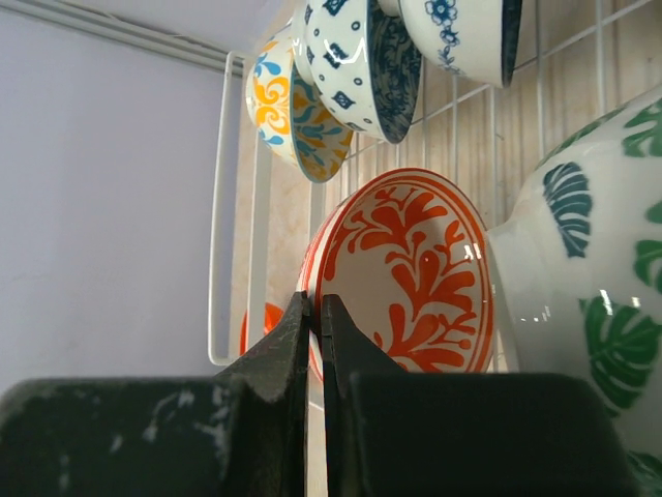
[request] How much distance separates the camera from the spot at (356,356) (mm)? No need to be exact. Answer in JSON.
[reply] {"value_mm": 93}
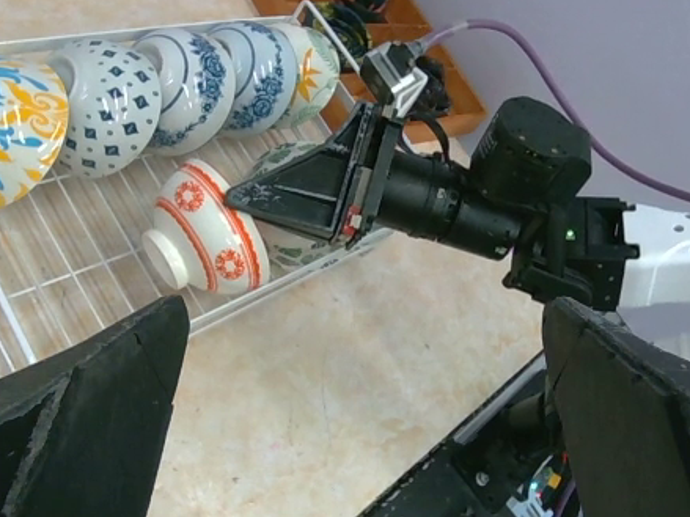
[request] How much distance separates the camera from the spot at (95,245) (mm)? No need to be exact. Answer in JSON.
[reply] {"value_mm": 546}
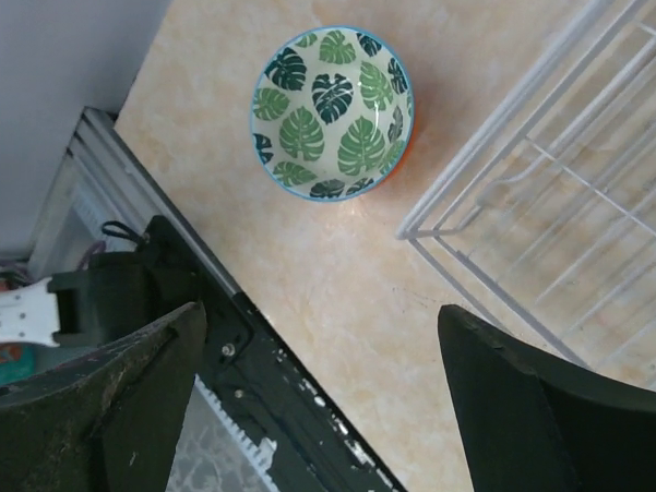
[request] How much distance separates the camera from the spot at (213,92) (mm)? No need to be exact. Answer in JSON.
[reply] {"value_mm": 477}
